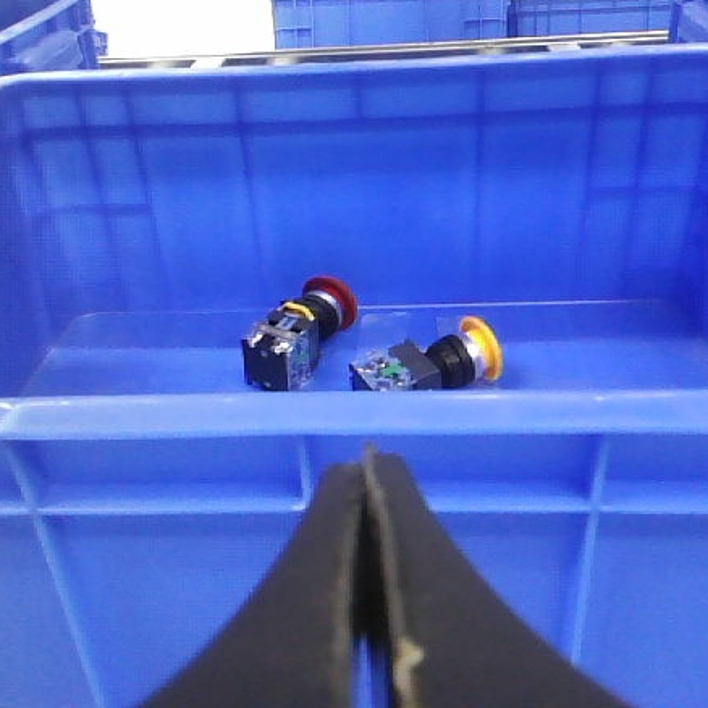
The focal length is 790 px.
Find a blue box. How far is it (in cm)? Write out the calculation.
Position in the image: (438, 5)
Edge pixels: (273, 15), (506, 3)
Apparent size = √((506 − 273)² + (15 − 3)²) = 233 px
Real size ≈ 41.7 cm
Distance from the camera = focal length × real size / apparent size = 790 × 41.7 / 233 = 141.4 cm
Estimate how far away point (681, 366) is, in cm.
45.5
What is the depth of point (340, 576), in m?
0.082
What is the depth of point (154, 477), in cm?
19.6
